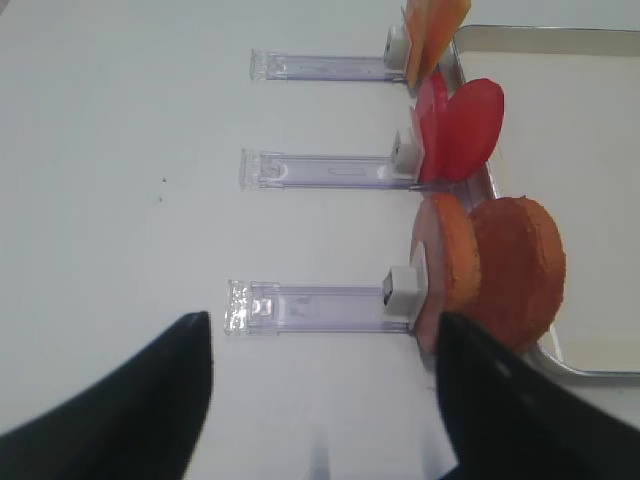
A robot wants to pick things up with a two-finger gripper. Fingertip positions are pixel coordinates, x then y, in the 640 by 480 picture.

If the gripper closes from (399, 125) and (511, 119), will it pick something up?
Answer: Yes

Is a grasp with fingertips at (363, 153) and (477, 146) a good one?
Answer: No

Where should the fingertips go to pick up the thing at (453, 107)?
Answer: [[405, 111], [510, 140]]

